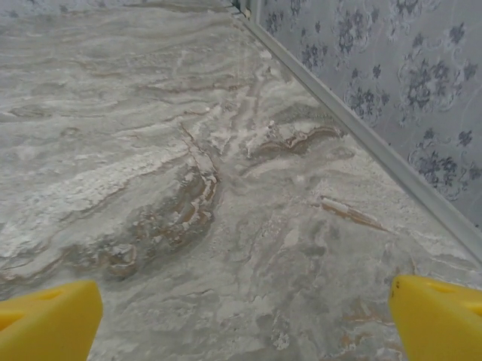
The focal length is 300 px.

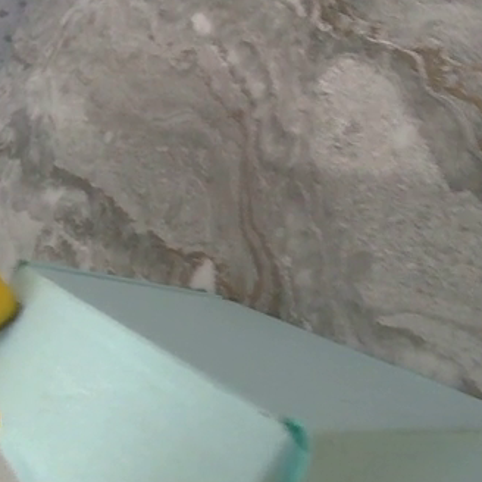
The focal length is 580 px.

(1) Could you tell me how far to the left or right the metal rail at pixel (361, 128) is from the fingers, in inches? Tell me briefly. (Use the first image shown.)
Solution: For the metal rail at pixel (361, 128): 5.8 inches right.
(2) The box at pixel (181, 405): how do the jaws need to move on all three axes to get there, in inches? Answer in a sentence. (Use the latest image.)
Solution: Shift 0.7 inches left, 0.7 inches down and 0.5 inches forward.
